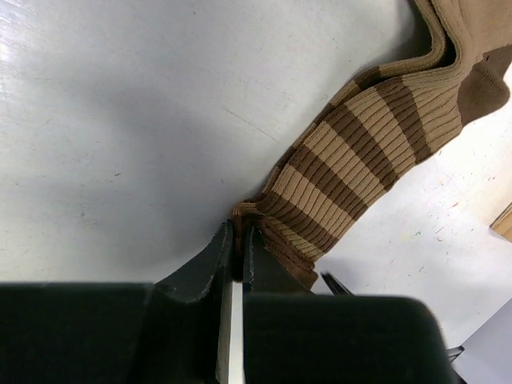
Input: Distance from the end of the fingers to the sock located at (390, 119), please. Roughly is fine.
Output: 9 cm
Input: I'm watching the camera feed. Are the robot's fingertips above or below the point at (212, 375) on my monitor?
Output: above
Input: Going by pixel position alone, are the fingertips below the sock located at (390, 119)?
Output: yes
